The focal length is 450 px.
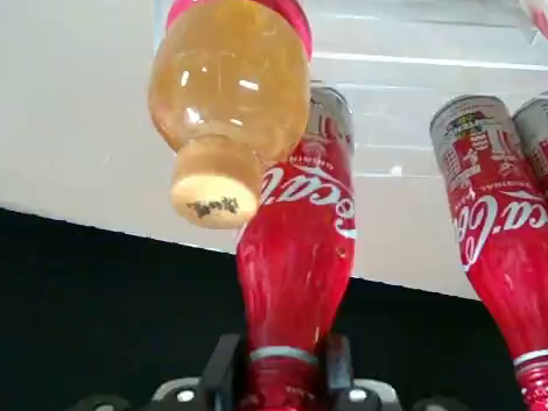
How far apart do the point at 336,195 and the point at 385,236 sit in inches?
20.30

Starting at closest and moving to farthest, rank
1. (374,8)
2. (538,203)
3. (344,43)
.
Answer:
(538,203) < (374,8) < (344,43)

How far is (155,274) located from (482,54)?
516 millimetres

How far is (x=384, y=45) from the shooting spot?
41.4cm

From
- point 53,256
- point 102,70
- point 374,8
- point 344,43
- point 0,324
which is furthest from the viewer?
point 53,256

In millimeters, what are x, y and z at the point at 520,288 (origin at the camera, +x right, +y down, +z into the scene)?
(118, 40, 207)

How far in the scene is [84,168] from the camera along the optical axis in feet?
1.901

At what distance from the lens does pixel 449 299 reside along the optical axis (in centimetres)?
81.6

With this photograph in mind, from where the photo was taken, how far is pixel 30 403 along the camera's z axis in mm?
562

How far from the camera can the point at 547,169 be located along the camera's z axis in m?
0.254

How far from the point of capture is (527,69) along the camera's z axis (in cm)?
26.5

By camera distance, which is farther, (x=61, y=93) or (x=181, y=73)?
(x=61, y=93)

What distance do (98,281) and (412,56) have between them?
50.7 cm

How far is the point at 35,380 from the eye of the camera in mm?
576

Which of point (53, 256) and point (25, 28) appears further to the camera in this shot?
point (53, 256)

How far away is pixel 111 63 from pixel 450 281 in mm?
628

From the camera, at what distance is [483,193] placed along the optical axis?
0.236 metres

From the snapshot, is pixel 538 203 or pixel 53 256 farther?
pixel 53 256

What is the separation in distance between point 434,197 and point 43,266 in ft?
1.784

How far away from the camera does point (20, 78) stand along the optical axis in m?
0.477

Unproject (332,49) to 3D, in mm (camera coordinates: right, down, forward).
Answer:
(55, -146, 421)

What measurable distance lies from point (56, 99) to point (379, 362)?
58.7 centimetres

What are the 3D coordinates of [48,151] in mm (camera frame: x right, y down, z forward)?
(-267, -64, 560)
